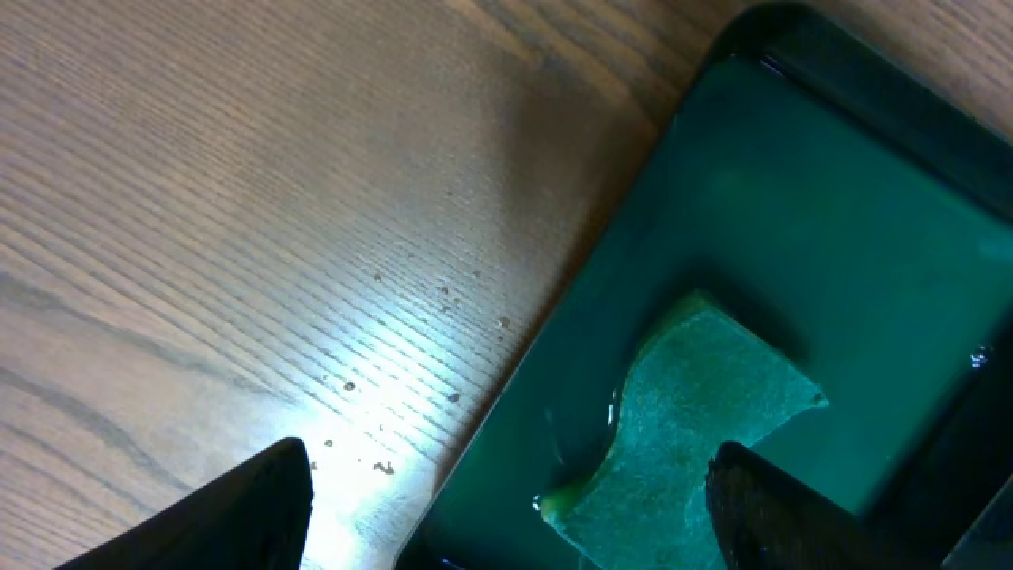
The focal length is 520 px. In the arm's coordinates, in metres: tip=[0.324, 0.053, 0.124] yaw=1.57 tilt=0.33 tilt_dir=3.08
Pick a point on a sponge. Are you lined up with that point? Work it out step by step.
Sponge: at (697, 414)
Spot straight below the gripper: (501, 324)
Offset right in the picture: about 0.078 m
Offset up in the picture: about -0.030 m
Picture right, in the arm's axes = (cos(yaw), sin(yaw)) = (cos(1.57), sin(1.57)) = (0.001, 1.000)
Picture up, in the arm's axes = (-sin(yaw), cos(yaw)) = (-1.000, 0.001)
Move = offset right * picture right + offset up * picture up = 0.078 * (0.001, 1.000) + (-0.030) * (-1.000, 0.001) = (0.030, 0.078) m
Goal = tip + move = (0.324, 0.053) + (0.030, 0.078) = (0.354, 0.131) m
Length of the move = sqrt(0.030^2 + 0.078^2) = 0.084 m
Lined up (within 0.02 m)? 0.084 >= 0.02, so no
